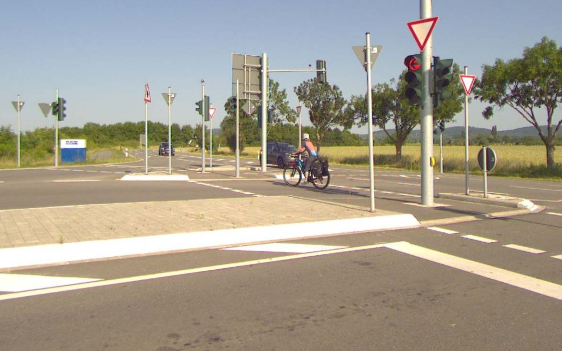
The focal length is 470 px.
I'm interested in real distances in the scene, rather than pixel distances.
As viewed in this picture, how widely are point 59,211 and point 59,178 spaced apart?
787 cm

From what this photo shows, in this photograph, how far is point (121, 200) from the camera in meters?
9.55

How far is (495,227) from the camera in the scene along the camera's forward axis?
8167 mm

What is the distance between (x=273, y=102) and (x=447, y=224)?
65555mm

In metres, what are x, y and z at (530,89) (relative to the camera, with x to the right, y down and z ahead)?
(19.66, -6.63, 38.38)

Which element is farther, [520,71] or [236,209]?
[520,71]

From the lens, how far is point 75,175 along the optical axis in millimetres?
15930

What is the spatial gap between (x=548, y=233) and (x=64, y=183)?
38.1 ft

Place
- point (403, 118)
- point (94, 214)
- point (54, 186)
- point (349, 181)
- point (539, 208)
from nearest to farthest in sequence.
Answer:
point (94, 214)
point (539, 208)
point (54, 186)
point (349, 181)
point (403, 118)

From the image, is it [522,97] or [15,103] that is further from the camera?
[522,97]

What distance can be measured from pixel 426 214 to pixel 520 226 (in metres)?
1.52

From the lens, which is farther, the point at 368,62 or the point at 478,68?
the point at 478,68

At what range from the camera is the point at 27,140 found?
45.6 m

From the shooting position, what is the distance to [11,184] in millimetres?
12486

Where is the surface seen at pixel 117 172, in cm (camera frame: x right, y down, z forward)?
(-619, -8, 1759)

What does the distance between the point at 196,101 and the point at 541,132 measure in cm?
2614

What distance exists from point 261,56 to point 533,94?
25219 millimetres

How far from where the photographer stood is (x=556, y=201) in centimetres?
1218

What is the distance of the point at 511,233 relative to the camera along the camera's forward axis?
7.76m

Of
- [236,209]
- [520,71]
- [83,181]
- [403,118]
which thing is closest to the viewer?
[236,209]

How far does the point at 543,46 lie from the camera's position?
32.8m

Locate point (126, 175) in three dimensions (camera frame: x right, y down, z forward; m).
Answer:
(-5.50, 0.01, 16.63)

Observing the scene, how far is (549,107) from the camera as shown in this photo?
34632mm
